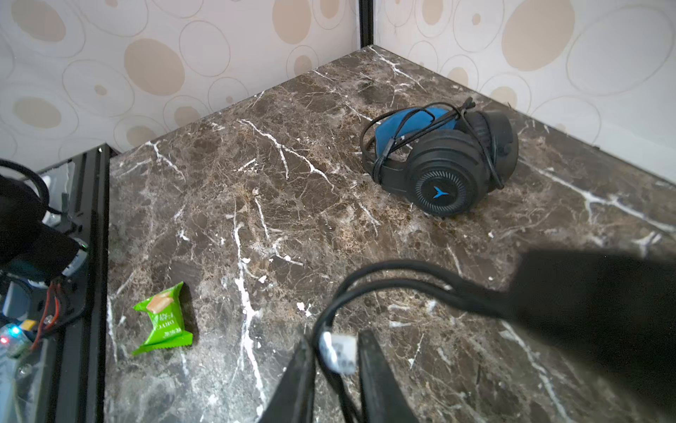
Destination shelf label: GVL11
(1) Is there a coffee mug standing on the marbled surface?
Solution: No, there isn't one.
(2) Would you say the point at (138, 400) sits under 60cm away from the camera?
Solution: yes
(3) Guess how far the point at (182, 283) is from the lens. [cm] A rough figure will do. Number only.
Solution: 31
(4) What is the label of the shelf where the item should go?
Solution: GVL11
(5) Compute the depth of the green snack packet at (164, 318) in camera coordinates. [cm] A rough figure will do. Number only.
Solution: 26
(6) camera to the black headphones at (443, 161) distance pls
[cm] A rough figure will do. Number only.
Solution: 26
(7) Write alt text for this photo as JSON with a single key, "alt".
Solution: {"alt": "A headset and a small green packet on a dark marbled surface, with a gripper in the foreground"}
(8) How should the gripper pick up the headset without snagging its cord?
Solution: Grip it gently by the headband or an ear cup, keeping the wrapped cord clear of the fingers.
